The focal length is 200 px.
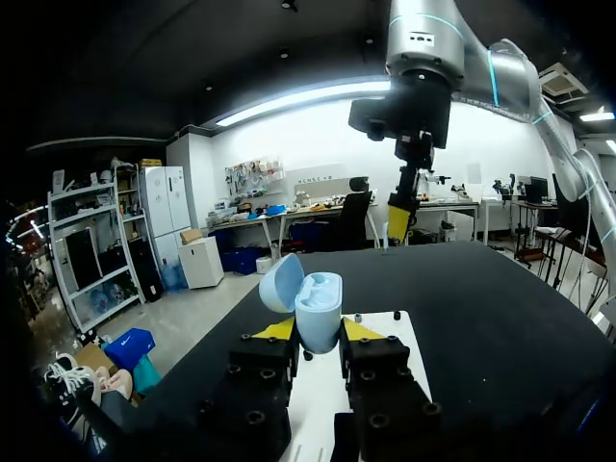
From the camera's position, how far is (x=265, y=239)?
3263 mm

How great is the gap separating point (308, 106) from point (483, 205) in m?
3.077

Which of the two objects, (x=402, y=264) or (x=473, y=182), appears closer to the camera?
(x=402, y=264)

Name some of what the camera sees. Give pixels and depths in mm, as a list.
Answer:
- earbud case [318, 305]: 98 mm

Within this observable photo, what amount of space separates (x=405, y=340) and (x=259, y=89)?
3516mm

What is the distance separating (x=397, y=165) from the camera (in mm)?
2721

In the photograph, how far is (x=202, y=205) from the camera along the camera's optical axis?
3.101m

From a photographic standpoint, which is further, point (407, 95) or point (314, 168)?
point (314, 168)

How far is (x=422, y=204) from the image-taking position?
2022mm

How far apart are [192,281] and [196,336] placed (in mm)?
1135

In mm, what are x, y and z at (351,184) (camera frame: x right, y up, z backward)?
(306, 603, -2038)

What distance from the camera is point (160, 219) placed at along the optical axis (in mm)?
2309

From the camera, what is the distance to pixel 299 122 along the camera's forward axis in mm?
2902

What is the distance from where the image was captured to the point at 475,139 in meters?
2.241

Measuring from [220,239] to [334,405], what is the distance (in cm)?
327.0

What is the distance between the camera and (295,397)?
6.64 inches

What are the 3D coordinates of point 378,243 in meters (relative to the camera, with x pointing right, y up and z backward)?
(0.819, -0.023, -2.875)

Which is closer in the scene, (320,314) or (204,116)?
(320,314)
